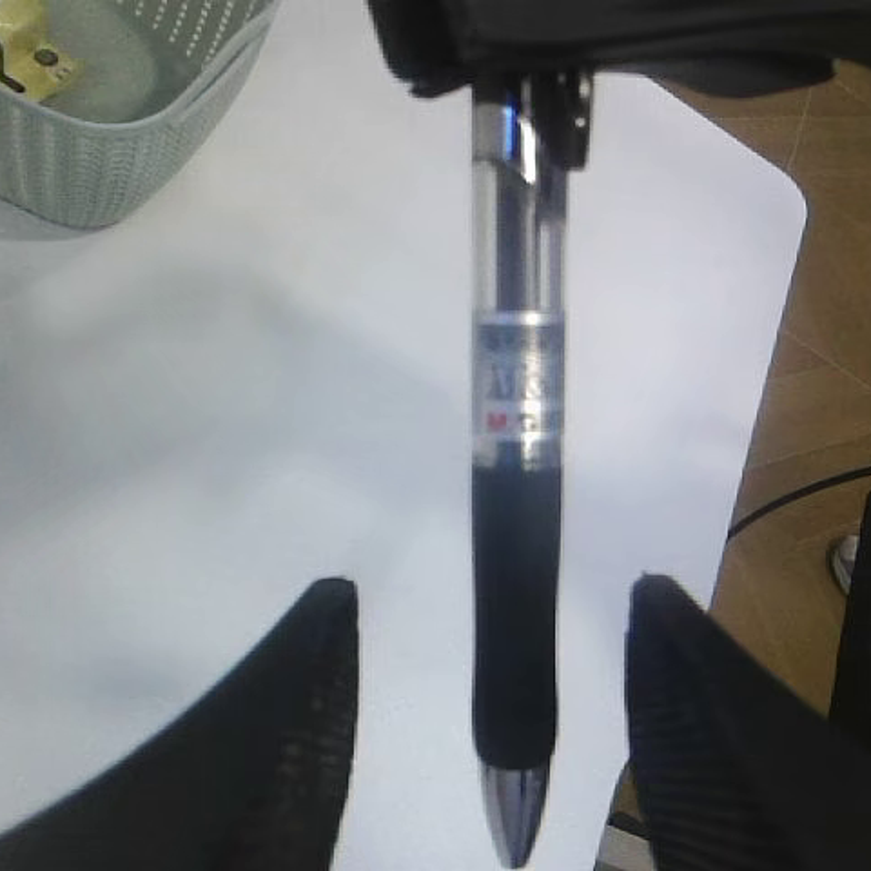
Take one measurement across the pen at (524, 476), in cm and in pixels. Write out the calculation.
Actual size ≈ 1.0 cm
Edges: (472, 476), (561, 476)
Size in the image = 561 - 472 = 89 px
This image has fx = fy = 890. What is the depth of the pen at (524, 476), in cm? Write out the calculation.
Depth = focal length * actual size / size in the image = 890 * 1.0 / 89 = 10.0 cm
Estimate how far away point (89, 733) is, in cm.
33.3
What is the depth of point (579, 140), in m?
0.10
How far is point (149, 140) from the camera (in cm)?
36.4
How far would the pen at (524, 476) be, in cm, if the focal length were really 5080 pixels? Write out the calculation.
Depth = focal length * actual size / size in the image = 5080 * 1.0 / 89 = 57.1 cm
